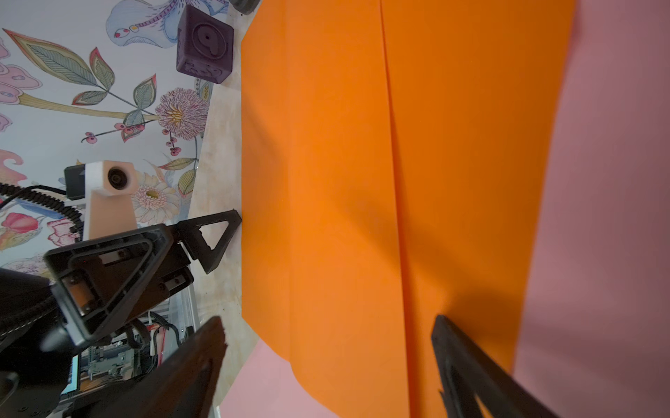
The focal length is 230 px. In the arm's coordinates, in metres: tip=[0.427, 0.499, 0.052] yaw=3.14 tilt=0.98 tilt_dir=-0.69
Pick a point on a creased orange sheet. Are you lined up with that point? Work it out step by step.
Creased orange sheet: at (399, 110)
Spot straight below the gripper: (377, 314)
Gap right in the picture ≈ 0.017 m
Gap up in the picture ≈ 0.091 m
Picture right, in the arm's axes = (cos(yaw), sin(yaw)) = (cos(3.14), sin(3.14)) = (-1.000, 0.002)
Picture up, in the arm's axes = (-sin(yaw), cos(yaw)) = (-0.002, -1.000)
Move = gap right · picture right + gap up · picture up = 0.017 · (-1.000, 0.002) + 0.091 · (-0.002, -1.000) = (-0.017, -0.091) m
Goal = tip + move = (0.427, 0.499) + (-0.017, -0.091) = (0.410, 0.408) m
Length of the move = √((-0.017)² + (-0.091)²) = 0.093 m
Lined up (within 0.02 m)? 0.093 ≥ 0.02, so no
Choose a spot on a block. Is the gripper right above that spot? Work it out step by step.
Block: at (203, 33)
Spot straight below the gripper: (377, 314)
Gap right in the picture ≈ -0.221 m
Gap up in the picture ≈ 0.252 m
Picture right, in the arm's axes = (cos(yaw), sin(yaw)) = (cos(3.14), sin(3.14)) = (-1.000, 0.002)
Picture up, in the arm's axes = (-sin(yaw), cos(yaw)) = (-0.002, -1.000)
Move = gap right · picture right + gap up · picture up = -0.221 · (-1.000, 0.002) + 0.252 · (-0.002, -1.000) = (0.220, -0.252) m
Goal = tip + move = (0.427, 0.499) + (0.220, -0.252) = (0.647, 0.247) m
Length of the move = √(0.220² + (-0.252)²) = 0.335 m
Lined up (within 0.02 m)? 0.335 ≥ 0.02, so no
